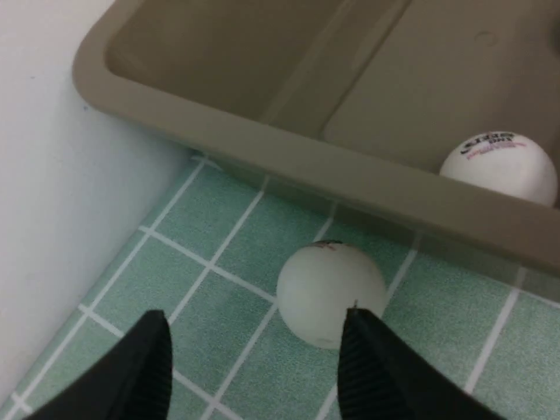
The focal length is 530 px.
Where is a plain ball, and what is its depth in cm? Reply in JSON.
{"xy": [329, 282], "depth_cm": 18.8}
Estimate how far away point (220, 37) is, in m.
0.265
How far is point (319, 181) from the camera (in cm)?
15.7
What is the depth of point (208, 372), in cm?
22.8
